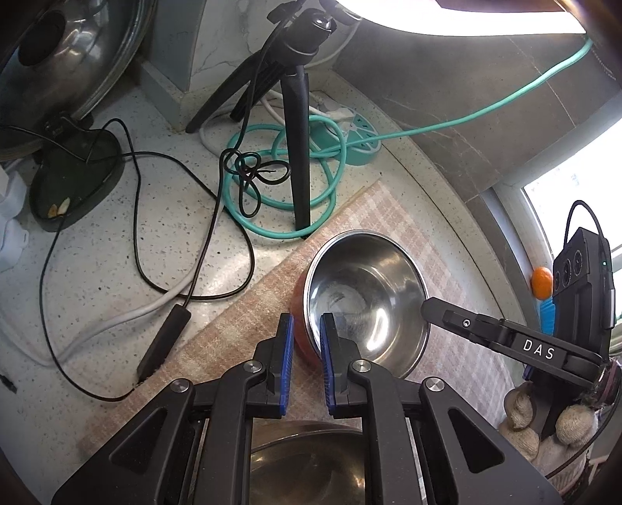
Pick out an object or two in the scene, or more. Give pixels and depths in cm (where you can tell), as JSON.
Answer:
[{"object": "speckled counter", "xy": [97, 272]}, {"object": "black tripod", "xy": [299, 117], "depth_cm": 15.6}]

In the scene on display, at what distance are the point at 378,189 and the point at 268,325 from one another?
205 mm

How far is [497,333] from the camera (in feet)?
0.33

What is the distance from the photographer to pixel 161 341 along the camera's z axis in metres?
0.15

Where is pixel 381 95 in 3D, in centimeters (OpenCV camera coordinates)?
(13.4, -29.0, 33.8)

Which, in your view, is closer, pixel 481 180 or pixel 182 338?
pixel 182 338

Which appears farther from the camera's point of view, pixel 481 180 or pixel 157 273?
pixel 481 180

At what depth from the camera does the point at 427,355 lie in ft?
0.76

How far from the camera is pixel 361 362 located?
80mm

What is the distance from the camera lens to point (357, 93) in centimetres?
35.2

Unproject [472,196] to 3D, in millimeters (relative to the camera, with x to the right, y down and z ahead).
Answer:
(301, -112, 347)

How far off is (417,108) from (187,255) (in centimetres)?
40.7

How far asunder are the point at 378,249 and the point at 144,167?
251 millimetres

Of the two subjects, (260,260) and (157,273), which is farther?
(260,260)

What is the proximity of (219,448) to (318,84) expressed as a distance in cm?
49.4

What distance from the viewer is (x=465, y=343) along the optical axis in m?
0.27

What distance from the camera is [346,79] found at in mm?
354

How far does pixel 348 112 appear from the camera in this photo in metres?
0.27
